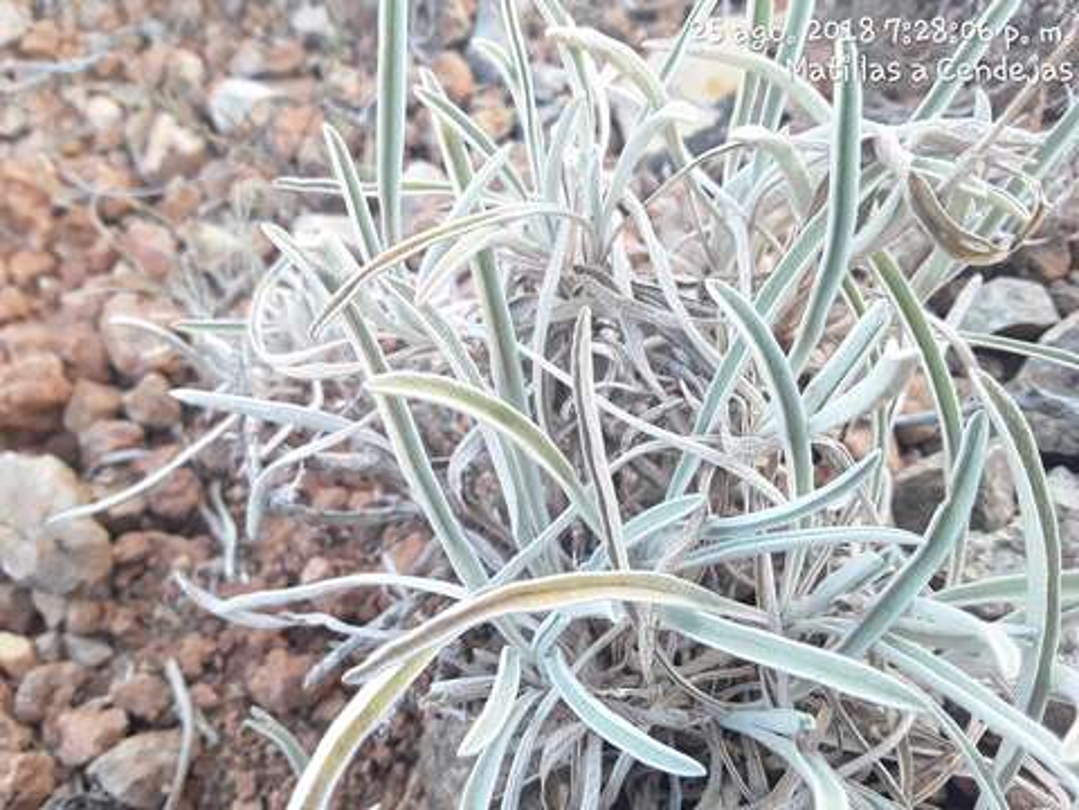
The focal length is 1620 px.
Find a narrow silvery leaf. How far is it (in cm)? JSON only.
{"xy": [549, 604], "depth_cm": 25.6}
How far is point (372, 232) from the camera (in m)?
0.320
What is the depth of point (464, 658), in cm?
33.8
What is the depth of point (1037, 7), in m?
0.366
